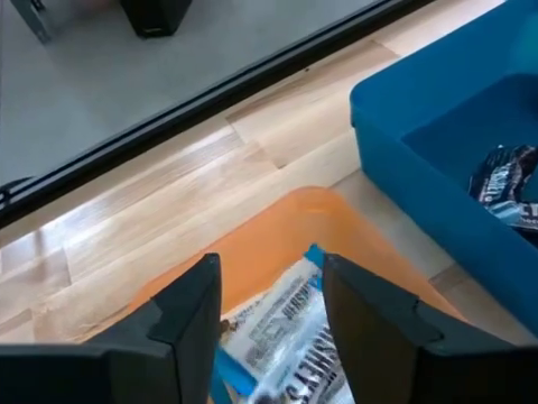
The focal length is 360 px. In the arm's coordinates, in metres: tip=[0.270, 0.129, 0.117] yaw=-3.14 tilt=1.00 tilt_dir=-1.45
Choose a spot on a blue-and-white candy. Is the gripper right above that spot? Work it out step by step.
Blue-and-white candy: pixel (284, 338)
Where the gripper would land: (293, 352)
Offset right in the image ≈ -0.004 m
Offset up in the image ≈ 0.007 m
Image right, in the arm's axes = (cos(yaw), sin(yaw)) = (cos(-3.14), sin(-3.14)) = (-1.000, -0.002)
Image up, in the arm's axes = (-sin(yaw), cos(yaw)) = (0.002, -1.000)
Move = offset right × image right + offset up × image up = -0.004 × (-1.000, -0.002) + 0.007 × (0.002, -1.000) = (0.004, -0.007) m
Target = tip + move = (0.270, 0.129) + (0.004, -0.007) = (0.274, 0.122) m
Distance to move = √(0.004² + (-0.007)²) = 0.008 m
Lined up (within 0.02 m)? 0.008 < 0.02, so yes
